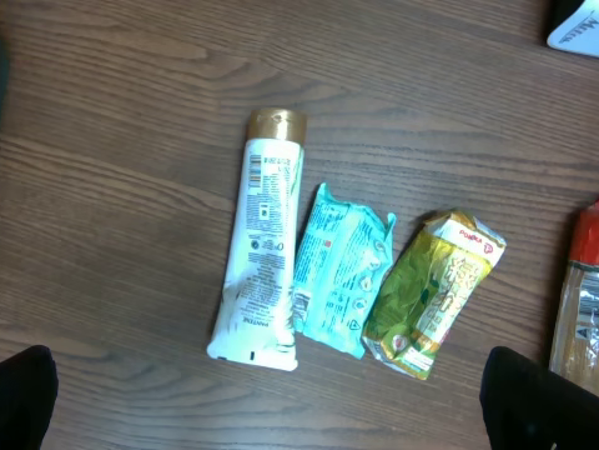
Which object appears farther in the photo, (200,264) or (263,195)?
(200,264)

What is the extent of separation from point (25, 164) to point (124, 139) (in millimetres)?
92

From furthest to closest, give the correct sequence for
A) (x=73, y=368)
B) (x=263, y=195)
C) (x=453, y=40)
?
1. (x=453, y=40)
2. (x=73, y=368)
3. (x=263, y=195)

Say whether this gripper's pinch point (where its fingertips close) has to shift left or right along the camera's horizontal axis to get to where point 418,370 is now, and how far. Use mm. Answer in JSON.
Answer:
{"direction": "right", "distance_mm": 103}

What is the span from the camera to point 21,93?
34.2 cm

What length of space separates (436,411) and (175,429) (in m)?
0.239

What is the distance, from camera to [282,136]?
0.320 metres

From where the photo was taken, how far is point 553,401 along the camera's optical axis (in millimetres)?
74

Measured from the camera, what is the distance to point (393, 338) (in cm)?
33.2

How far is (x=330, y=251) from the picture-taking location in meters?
0.346

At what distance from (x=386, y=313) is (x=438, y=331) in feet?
0.142

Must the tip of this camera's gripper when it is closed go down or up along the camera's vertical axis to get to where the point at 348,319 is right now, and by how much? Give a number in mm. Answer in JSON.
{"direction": "down", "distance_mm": 44}

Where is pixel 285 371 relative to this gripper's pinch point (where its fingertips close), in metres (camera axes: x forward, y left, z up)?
(0.272, 0.004, -0.099)

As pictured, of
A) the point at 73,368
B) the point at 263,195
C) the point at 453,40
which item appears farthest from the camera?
the point at 453,40

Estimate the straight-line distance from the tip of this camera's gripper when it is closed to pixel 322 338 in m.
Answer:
0.265

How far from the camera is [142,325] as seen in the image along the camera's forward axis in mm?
354

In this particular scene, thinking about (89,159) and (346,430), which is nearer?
(89,159)

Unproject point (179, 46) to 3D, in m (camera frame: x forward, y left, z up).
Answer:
(0.356, 0.109, 0.160)

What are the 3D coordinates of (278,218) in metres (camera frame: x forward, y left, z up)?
(0.320, 0.017, 0.005)

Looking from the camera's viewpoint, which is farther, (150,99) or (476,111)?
(476,111)

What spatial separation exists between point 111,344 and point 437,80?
1.246ft

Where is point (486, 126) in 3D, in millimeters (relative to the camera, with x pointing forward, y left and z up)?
(384, -168, 89)

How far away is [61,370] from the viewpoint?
34.7 cm

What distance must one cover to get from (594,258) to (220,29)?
37.9 centimetres

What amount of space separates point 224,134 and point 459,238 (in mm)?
215

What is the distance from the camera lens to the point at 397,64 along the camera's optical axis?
376mm

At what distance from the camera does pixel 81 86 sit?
347 millimetres
